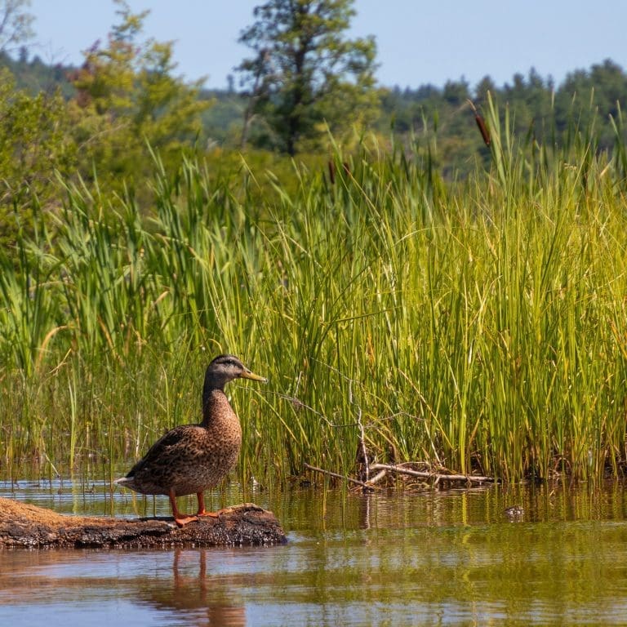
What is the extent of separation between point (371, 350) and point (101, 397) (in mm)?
4057

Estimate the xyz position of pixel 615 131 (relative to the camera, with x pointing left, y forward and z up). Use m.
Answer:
(-2.23, 17.64, 1.35)

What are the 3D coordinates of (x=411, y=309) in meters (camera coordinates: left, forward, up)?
(-0.63, 15.43, 0.02)

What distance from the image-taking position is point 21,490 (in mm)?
15617

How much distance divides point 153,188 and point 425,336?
274 inches

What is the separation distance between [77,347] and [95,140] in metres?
52.4

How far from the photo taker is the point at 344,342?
15.2 meters

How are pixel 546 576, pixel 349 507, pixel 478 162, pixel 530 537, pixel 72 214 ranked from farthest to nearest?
pixel 72 214 → pixel 478 162 → pixel 349 507 → pixel 530 537 → pixel 546 576

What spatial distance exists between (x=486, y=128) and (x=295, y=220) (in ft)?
13.5

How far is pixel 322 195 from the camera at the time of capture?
788 inches

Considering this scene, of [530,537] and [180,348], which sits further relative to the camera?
[180,348]

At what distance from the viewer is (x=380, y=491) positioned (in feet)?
48.6

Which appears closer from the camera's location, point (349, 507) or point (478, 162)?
point (349, 507)

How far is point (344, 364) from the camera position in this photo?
49.5 feet

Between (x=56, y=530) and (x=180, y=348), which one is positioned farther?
(x=180, y=348)

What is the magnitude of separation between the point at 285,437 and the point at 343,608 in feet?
25.4

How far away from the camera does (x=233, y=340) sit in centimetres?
1578

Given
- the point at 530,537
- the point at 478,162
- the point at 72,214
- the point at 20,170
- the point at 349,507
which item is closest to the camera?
the point at 530,537

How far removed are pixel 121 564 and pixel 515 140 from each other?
7102mm

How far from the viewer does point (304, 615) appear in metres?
7.90

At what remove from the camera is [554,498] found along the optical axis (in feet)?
44.3

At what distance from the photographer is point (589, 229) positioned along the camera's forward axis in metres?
15.7

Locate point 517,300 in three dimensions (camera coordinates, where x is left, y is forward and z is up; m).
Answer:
(-1.27, 14.86, 0.08)
